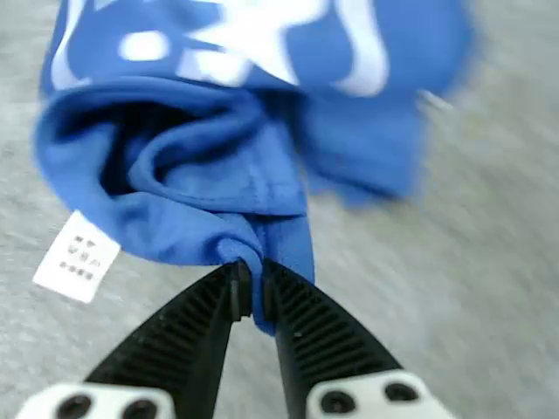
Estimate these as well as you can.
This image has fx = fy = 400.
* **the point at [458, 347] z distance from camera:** 9.5 in
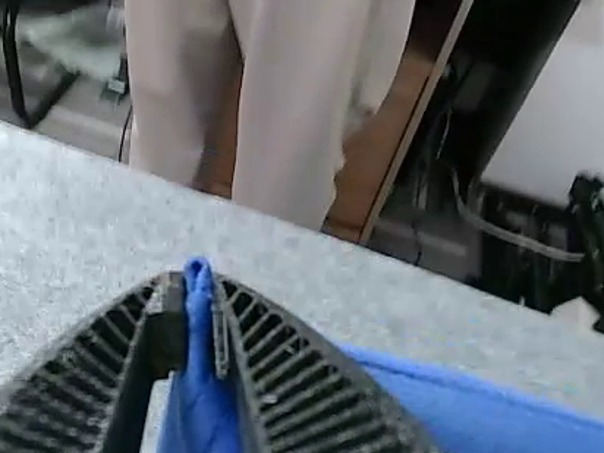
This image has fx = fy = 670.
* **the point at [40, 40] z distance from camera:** 68.7 in
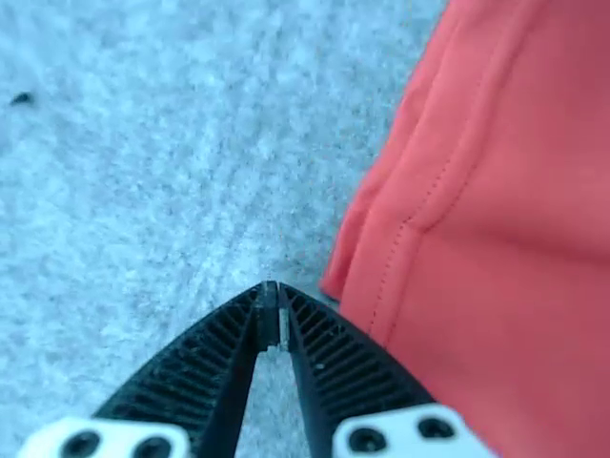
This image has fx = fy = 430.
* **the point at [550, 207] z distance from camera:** 4.9 in
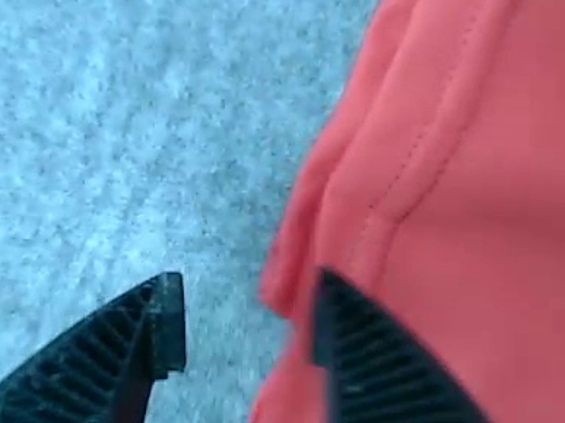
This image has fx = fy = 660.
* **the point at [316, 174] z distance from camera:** 5.5 in
